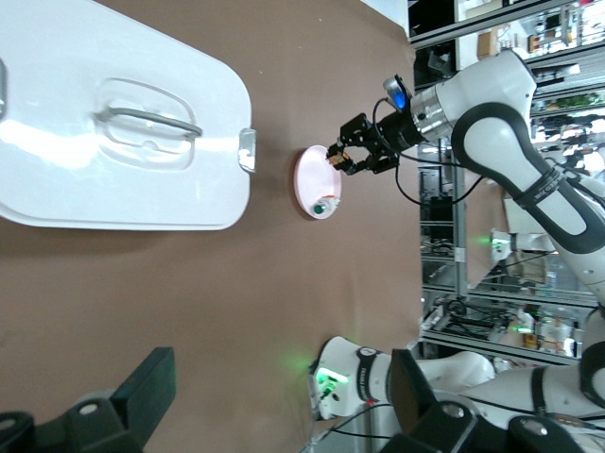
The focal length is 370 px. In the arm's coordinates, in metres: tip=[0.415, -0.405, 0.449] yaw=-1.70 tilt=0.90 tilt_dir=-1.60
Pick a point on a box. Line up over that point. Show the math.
Box: pixel (114, 142)
Going straight down, the gripper lands at: (11, 285)
Gap right in the picture: about 0.059 m
Gap up in the picture: about 0.160 m
Picture right, in the arm's axes = (cos(yaw), sin(yaw)) = (cos(-1.70), sin(-1.70)) = (-0.129, -0.992)
Picture up, in the arm's axes = (-sin(yaw), cos(yaw)) = (0.992, -0.129)
Move = gap right * picture right + gap up * picture up = 0.059 * (-0.129, -0.992) + 0.160 * (0.992, -0.129) = (0.151, -0.079) m
Goal = tip + move = (0.415, -0.405) + (0.151, -0.079) = (0.566, -0.484) m
Distance to move = sqrt(0.151^2 + (-0.079)^2) = 0.170 m
Lined up to begin with (within 0.02 m)? 0.170 >= 0.02, so no
